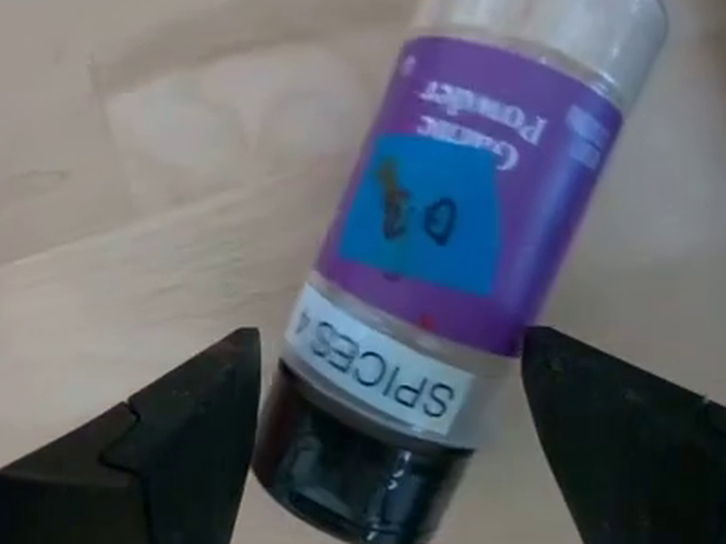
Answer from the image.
the black lid located at (363,481) offset left or right: 0.2 inches to the left.
